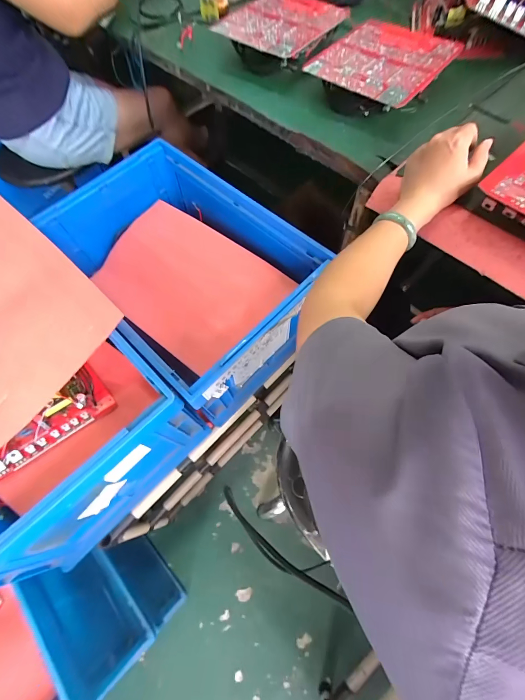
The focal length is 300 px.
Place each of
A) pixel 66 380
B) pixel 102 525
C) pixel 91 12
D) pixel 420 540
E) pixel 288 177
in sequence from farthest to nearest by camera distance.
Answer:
pixel 288 177, pixel 91 12, pixel 102 525, pixel 66 380, pixel 420 540

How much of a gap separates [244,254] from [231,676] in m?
1.074

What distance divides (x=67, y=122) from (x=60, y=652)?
112.7cm

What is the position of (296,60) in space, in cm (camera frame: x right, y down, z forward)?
(6.2, -52.0, 53.9)

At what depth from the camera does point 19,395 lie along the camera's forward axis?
46.9 centimetres

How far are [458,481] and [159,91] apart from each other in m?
1.347

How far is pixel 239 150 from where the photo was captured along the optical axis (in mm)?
1236

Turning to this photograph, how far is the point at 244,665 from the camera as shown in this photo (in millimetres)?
798

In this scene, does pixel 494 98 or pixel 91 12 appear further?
pixel 91 12

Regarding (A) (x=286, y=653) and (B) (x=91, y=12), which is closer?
(B) (x=91, y=12)

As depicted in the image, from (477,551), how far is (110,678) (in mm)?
732

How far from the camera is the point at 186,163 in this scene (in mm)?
667

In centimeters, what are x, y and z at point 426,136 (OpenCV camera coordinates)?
(25.2, -32.8, 46.0)

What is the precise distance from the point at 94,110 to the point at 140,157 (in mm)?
321

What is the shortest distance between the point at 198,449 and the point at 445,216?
23.85 inches

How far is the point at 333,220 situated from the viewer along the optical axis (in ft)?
3.589

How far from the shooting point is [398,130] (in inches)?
19.01

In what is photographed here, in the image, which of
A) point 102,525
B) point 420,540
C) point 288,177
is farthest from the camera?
point 288,177

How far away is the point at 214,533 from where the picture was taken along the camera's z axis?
933mm

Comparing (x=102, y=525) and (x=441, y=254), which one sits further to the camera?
(x=102, y=525)

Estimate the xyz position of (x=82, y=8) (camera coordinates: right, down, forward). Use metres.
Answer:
(-0.364, -0.692, 0.607)

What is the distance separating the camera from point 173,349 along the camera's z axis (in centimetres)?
61.5

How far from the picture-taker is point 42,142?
2.556ft
